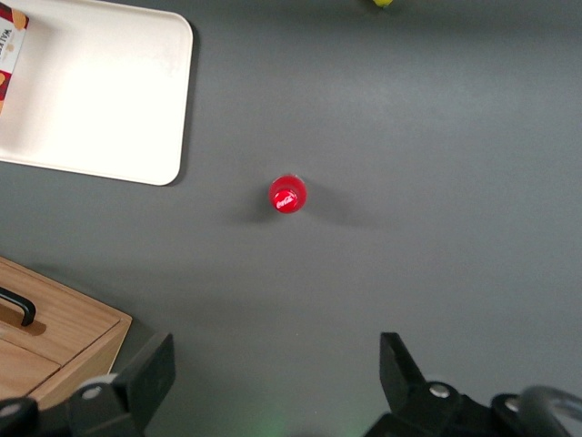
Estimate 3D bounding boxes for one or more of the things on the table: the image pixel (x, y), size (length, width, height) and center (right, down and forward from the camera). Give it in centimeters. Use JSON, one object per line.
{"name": "red bottle", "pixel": [287, 194], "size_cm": [4.8, 4.7, 13.5], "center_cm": [-0.2, -3.9, 51.0]}

